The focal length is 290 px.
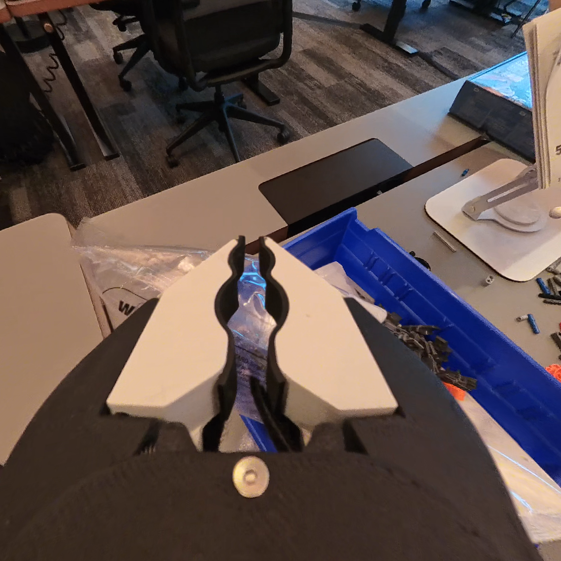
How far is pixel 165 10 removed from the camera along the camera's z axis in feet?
3.519

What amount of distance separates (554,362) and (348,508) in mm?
439

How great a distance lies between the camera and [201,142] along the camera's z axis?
1.606 metres

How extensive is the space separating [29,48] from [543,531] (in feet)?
10.735

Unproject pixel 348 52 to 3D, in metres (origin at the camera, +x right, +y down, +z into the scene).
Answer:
(0.495, -1.731, 2.232)

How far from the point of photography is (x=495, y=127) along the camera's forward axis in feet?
1.845

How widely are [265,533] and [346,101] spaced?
7.366ft

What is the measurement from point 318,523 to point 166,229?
0.421m

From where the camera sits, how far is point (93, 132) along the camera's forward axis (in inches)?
60.19

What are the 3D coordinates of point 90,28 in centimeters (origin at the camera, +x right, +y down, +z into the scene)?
(-157.2, -207.6, 220.5)

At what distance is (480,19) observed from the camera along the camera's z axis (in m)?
2.614

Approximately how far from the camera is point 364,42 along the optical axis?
2326mm

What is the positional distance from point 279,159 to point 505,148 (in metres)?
0.406

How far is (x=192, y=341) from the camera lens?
7.8cm

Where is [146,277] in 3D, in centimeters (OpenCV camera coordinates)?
(-15.1, -0.4, 31.3)

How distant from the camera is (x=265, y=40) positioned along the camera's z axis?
1.147 metres

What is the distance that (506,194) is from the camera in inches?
15.93

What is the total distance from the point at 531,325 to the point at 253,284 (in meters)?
0.348
